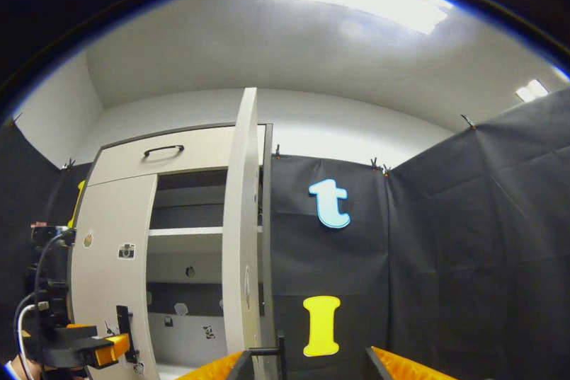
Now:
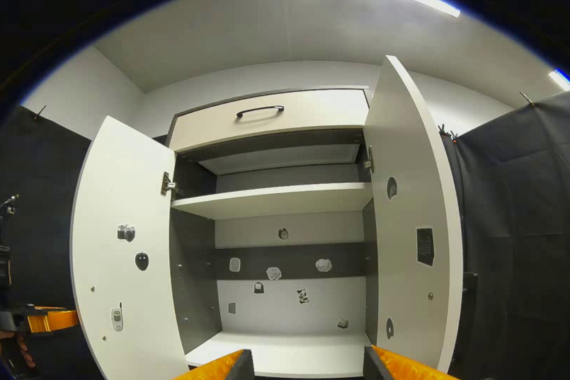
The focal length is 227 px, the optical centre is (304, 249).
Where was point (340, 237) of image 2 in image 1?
hidden
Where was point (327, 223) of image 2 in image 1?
hidden
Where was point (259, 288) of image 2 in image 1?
[169, 322]
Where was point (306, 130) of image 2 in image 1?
[200, 171]
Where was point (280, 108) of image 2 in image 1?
[181, 148]
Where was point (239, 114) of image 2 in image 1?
[146, 152]
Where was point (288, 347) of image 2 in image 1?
out of view
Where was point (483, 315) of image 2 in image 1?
[411, 351]
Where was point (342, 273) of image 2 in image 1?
hidden
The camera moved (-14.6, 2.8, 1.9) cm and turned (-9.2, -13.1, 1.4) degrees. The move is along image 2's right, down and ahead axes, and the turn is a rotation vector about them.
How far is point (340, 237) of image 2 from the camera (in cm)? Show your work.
In image 1: hidden, so can't triangulate
Estimated depth ≈ 74.1 cm
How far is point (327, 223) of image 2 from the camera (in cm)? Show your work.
In image 1: hidden, so can't triangulate
Estimated depth ≈ 74.4 cm
